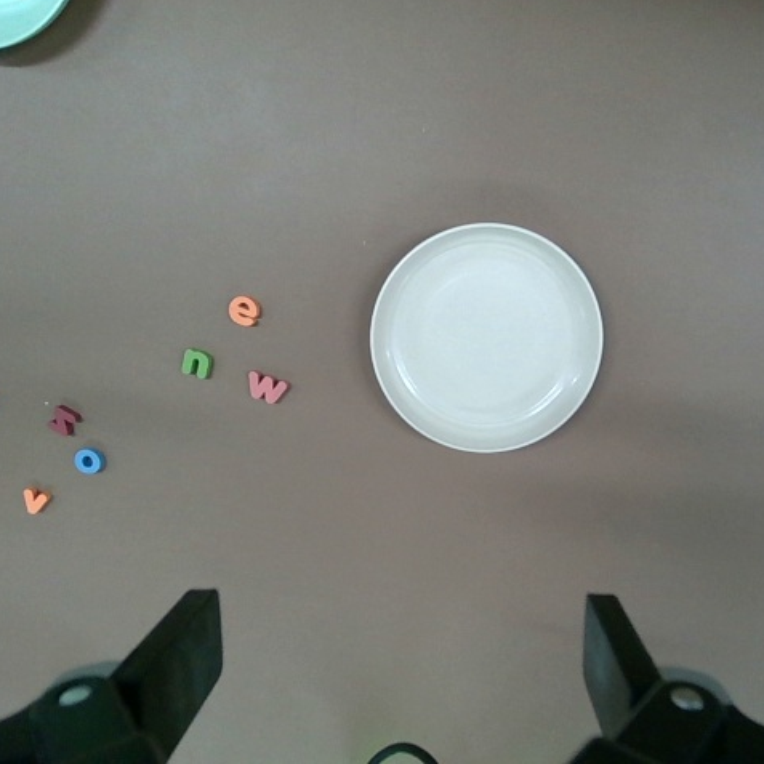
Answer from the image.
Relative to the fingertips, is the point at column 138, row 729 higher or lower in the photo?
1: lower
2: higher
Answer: 1
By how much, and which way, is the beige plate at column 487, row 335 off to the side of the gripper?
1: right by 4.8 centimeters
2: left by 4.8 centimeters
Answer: 1
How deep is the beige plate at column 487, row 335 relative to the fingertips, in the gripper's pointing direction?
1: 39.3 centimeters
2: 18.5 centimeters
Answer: 1
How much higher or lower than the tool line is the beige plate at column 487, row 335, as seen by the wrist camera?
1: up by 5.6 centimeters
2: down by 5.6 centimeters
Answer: 1
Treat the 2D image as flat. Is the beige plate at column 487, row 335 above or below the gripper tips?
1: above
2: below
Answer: 1
